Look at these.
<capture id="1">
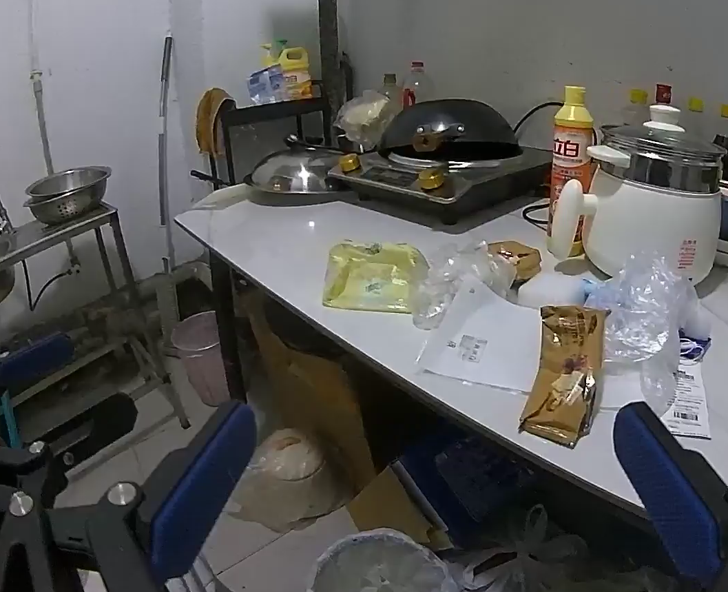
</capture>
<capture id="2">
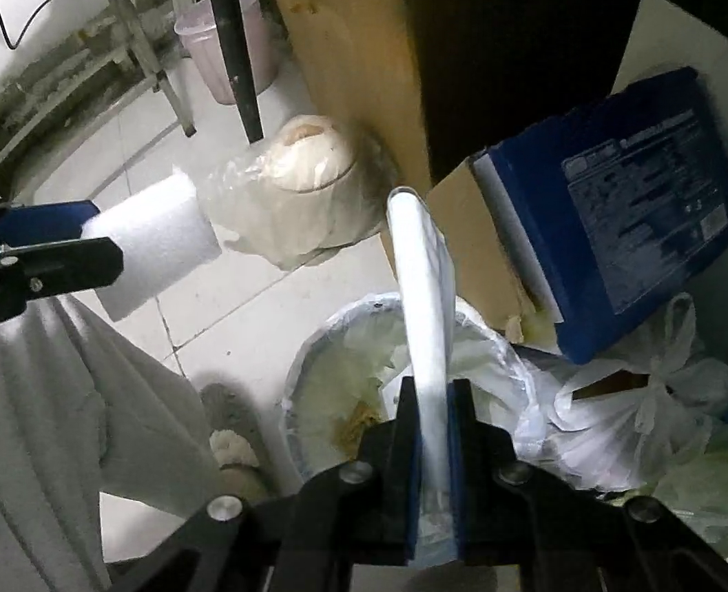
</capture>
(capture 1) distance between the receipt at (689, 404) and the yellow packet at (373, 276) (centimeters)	35.6
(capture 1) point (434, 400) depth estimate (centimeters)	34.3
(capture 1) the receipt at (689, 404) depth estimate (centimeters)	27.3
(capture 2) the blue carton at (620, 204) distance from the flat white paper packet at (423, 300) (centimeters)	24.9
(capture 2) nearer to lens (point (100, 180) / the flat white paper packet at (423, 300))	flat white paper packet at (423, 300)
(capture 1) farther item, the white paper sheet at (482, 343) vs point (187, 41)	point (187, 41)
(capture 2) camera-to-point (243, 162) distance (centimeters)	60.8
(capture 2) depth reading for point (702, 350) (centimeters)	36.2
